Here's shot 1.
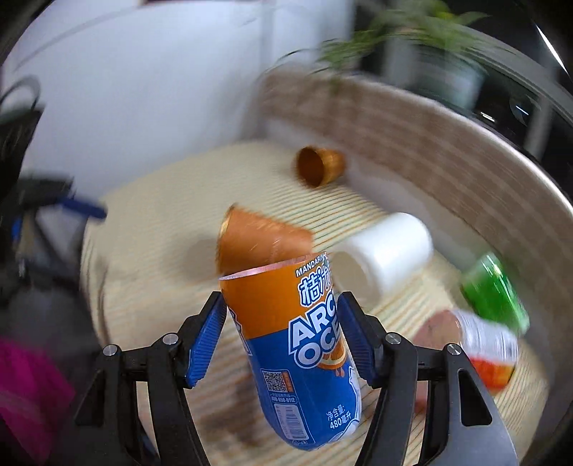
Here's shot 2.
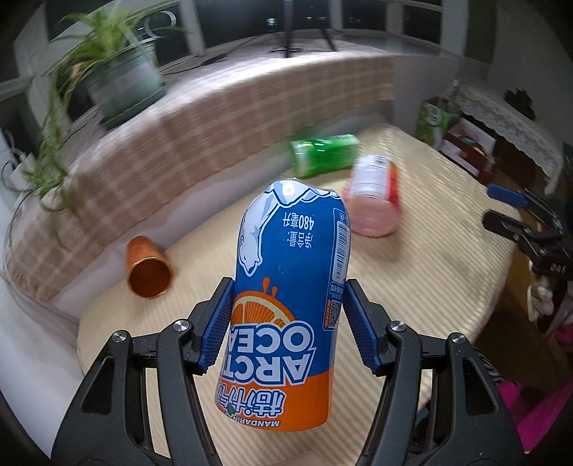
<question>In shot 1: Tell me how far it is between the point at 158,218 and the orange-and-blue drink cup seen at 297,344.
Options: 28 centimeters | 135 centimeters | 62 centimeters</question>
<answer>28 centimeters</answer>
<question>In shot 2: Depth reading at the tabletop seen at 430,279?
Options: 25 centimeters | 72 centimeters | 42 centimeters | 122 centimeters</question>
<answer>25 centimeters</answer>
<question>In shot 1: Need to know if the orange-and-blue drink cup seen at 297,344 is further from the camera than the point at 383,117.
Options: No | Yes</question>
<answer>No</answer>
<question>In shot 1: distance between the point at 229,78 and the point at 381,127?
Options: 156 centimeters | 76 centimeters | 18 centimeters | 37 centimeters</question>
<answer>37 centimeters</answer>
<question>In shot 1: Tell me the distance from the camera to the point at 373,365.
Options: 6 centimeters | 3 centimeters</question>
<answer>6 centimeters</answer>
